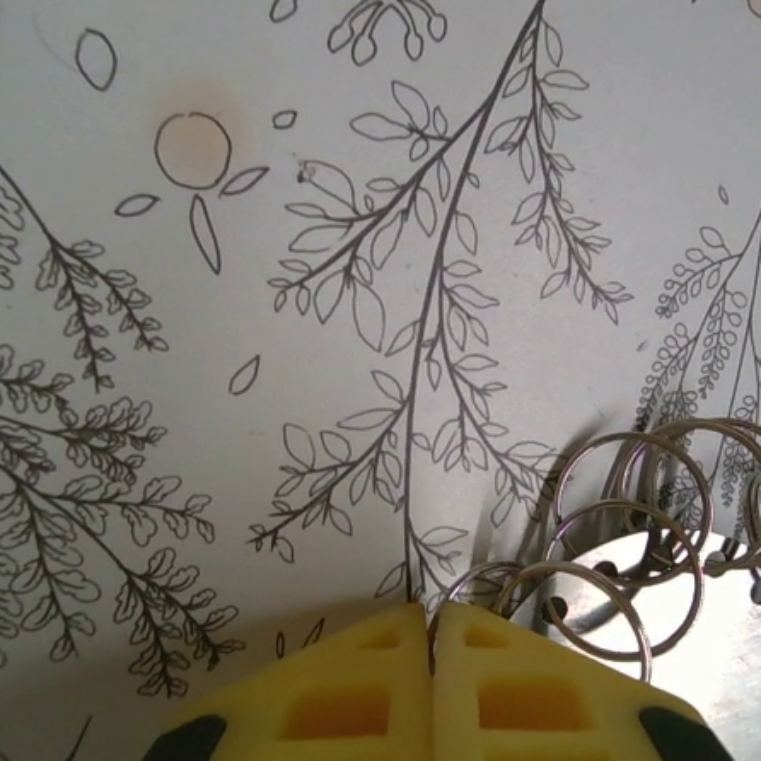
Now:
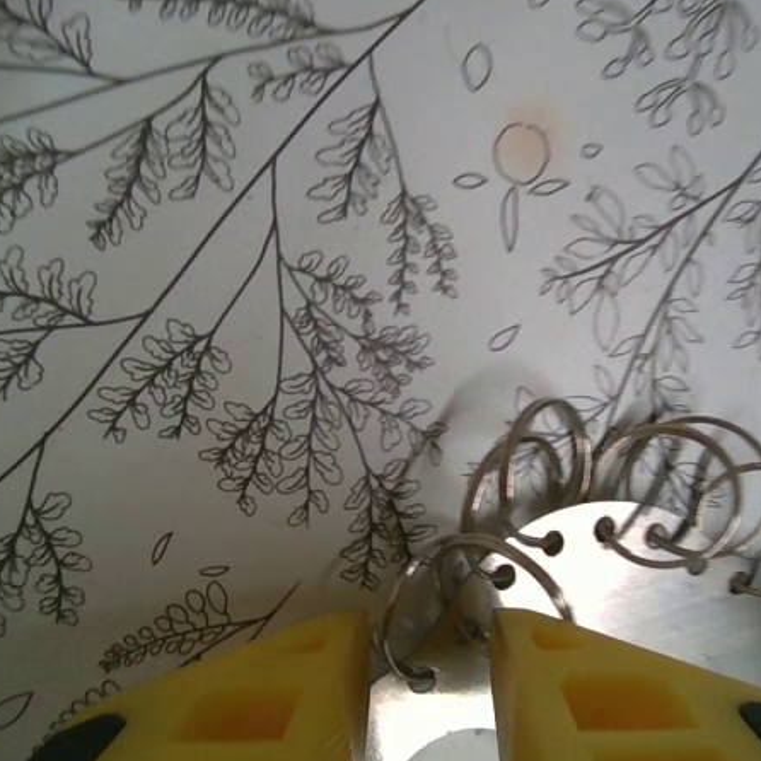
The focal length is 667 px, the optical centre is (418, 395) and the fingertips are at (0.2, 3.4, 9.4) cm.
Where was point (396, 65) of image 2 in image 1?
out of view
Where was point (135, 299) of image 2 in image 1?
out of view
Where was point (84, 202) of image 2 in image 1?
out of view
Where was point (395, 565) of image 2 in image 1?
[200, 661]
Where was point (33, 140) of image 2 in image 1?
out of view
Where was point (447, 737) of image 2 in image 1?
out of view
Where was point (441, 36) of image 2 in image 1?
[30, 34]
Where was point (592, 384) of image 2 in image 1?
[376, 393]
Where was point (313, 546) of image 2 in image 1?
[92, 674]
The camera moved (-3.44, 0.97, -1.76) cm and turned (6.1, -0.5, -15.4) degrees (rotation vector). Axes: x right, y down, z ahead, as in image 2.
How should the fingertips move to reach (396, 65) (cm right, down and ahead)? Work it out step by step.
Match in image 1: out of view, so can't triangulate
Depth ≈ 9.4 cm
Right of the camera = (x - centre x) * depth / focal length = (396 - 418) * 9.4 / 667 = -0.3 cm
Down from the camera = (y - centre y) * depth / focal length = (65 - 395) * 9.4 / 667 = -4.7 cm
From the fingertips = (right, down, depth) - fingertips = (-0.3, -4.7, 9.4) - (0.2, 3.4, 9.4) = (-0.5, -8.1, 0.0) cm
Would closing now pinch that exact spot? no
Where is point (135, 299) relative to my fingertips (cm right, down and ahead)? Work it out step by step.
Match in image 1: out of view, so can't triangulate
Depth ≈ 8.8 cm
Right of the camera = (x - centre x) * depth / focal length = (135 - 418) * 8.8 / 667 = -3.7 cm
Down from the camera = (y - centre y) * depth / focal length = (299 - 395) * 8.8 / 667 = -1.3 cm
From the fingertips = (right, down, depth) - fingertips = (-3.7, -1.3, 8.8) - (0.2, 3.4, 9.4) = (-3.9, -4.7, -0.6) cm
Would closing now pinch that exact spot? no
